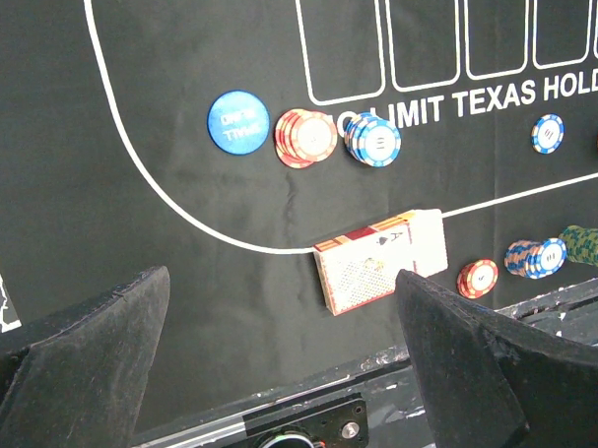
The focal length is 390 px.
Depth estimate for the blue disc at (238, 120), please. [inches]
11.9in

How far away from the viewer does pixel (280, 71) sit? [inches]
12.2in

Looking at this photo, what's the depth of pixel (261, 20)? [inches]
11.7in

Ranking pixel (510, 296) and the deck at (383, 259) by distance from the camera, which comes out farther?
pixel (510, 296)

From where this photo was taken, how far away is pixel (35, 299)? [inches]
11.4in

